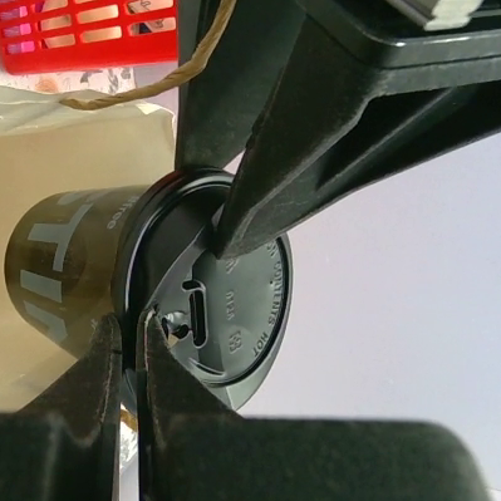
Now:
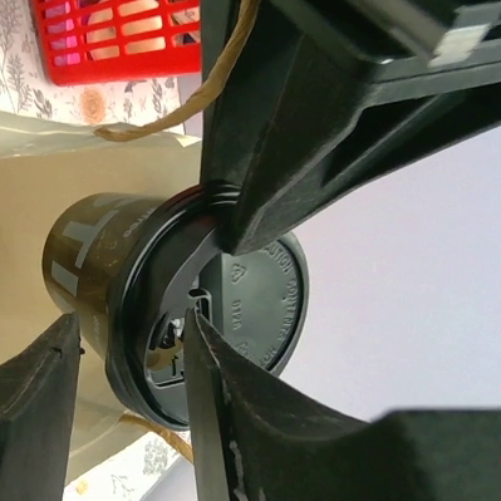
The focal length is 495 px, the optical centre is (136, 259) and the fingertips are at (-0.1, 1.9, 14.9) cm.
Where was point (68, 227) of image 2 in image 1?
[34, 231]
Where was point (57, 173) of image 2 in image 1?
[11, 164]
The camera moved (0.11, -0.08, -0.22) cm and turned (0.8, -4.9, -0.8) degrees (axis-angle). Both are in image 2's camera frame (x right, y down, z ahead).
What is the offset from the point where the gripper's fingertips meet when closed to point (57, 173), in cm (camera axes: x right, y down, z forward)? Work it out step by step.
In image 1: (11, 164)
Lens distortion: small
Without the rotation = (11, 164) rotated by (-0.8, 4.9, 0.8) degrees = (57, 171)
Parallax in y = 171 - 173 = -2 px, too small to triangulate
Depth ≈ 30.3 cm
Right of the camera = (x - centre x) × depth / focal length = (57 - 136) × 30.3 / 495 = -4.8 cm
Down from the camera = (y - centre y) × depth / focal length = (173 - 259) × 30.3 / 495 = -5.3 cm
Offset = (right, down, depth) - fingertips = (-4.8, -5.3, 30.3) - (-0.1, 1.9, 14.9) = (-4.7, -7.2, 15.4) cm
Between the fingers? no
